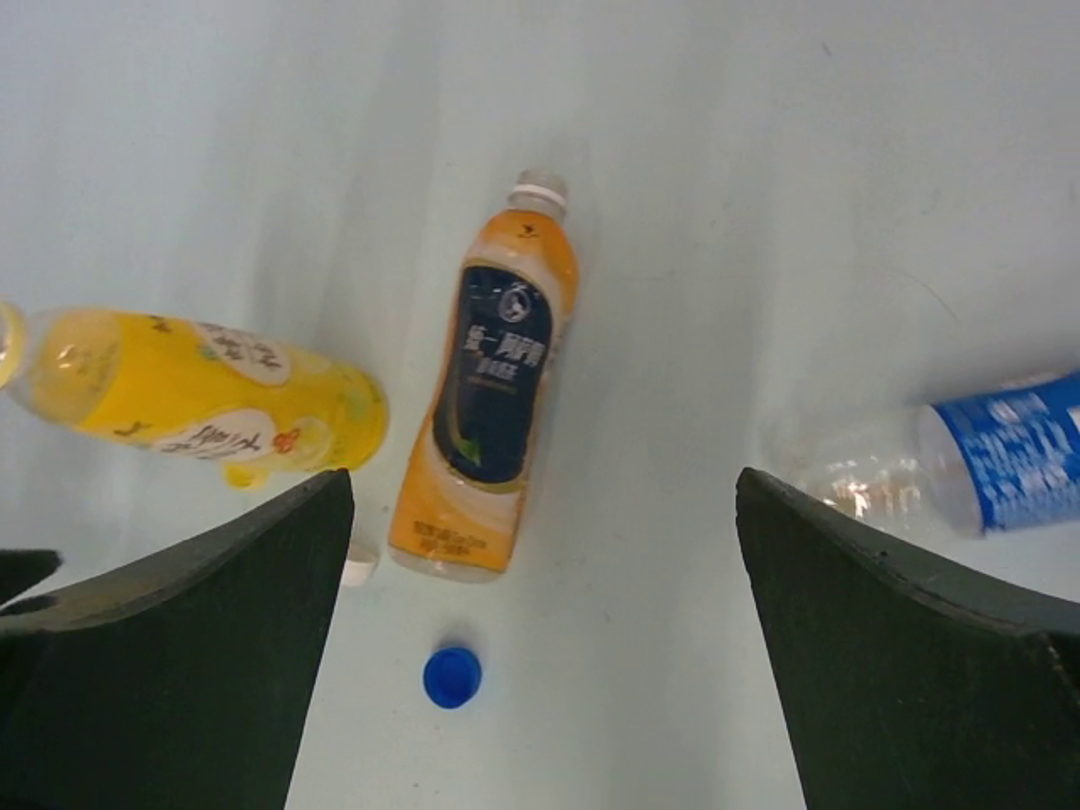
Please state which is smaller in reality, the yellow bottle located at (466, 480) or the blue cap located at (451, 674).
[a] the yellow bottle [b] the blue cap
-> [b] the blue cap
Relative to the yellow cap located at (12, 324), tell me if the yellow bottle is right or left in the image.
[a] right [b] left
-> [a] right
How do I get the blue cap located at (451, 674) to the location of the yellow bottle located at (466, 480)? Answer in camera directions: left/right, up/down, forward/back.
[a] right by 1.4 cm, then down by 11.1 cm, then back by 4.2 cm [b] right by 1.4 cm, then up by 11.1 cm, then back by 4.2 cm
-> [b] right by 1.4 cm, then up by 11.1 cm, then back by 4.2 cm
Which is it for the blue cap located at (451, 674) to reach the yellow cap located at (12, 324): farther from the camera, or closer to it?
[a] farther [b] closer
-> [b] closer
For the yellow cap located at (12, 324) to reach the blue cap located at (451, 674), which vertical direction in the image does it need to move?
[a] up [b] down
-> [b] down
